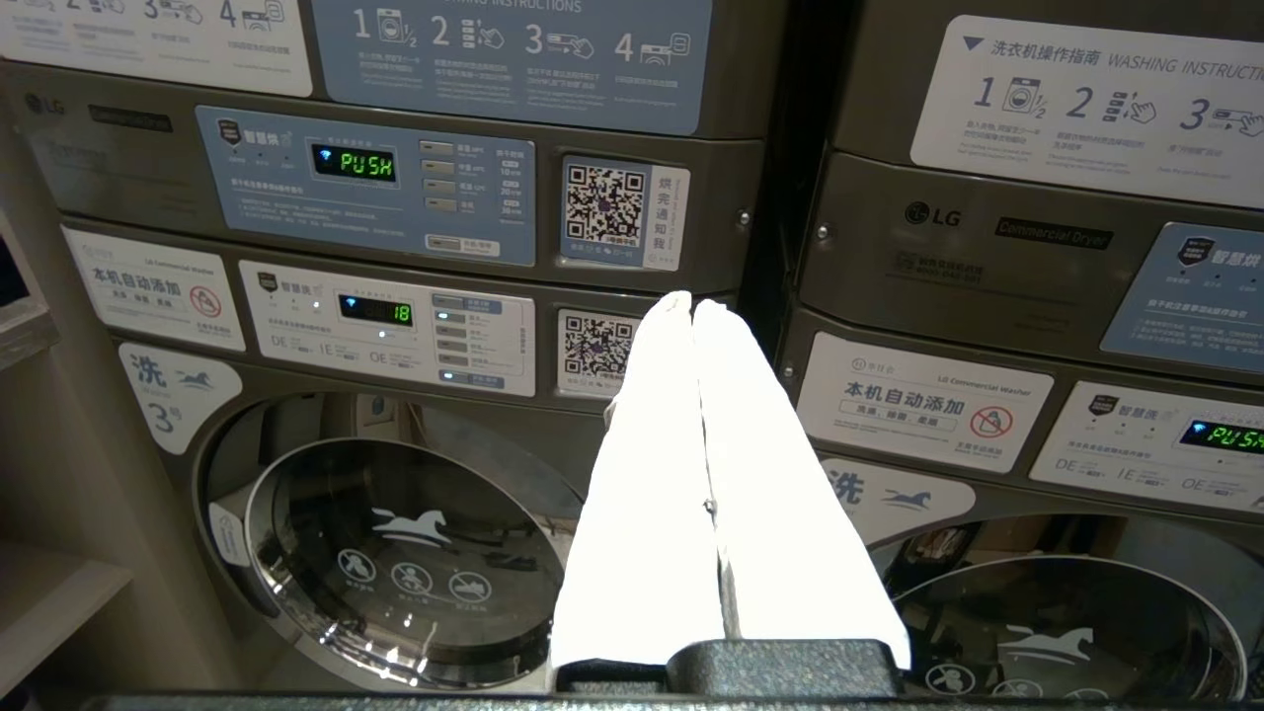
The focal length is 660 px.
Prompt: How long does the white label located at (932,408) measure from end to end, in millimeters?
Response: I'd put the white label located at (932,408) at 192 mm.

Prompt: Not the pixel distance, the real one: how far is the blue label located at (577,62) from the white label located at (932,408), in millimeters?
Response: Around 400 mm.

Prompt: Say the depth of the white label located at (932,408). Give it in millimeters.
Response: I'd estimate 558 mm.

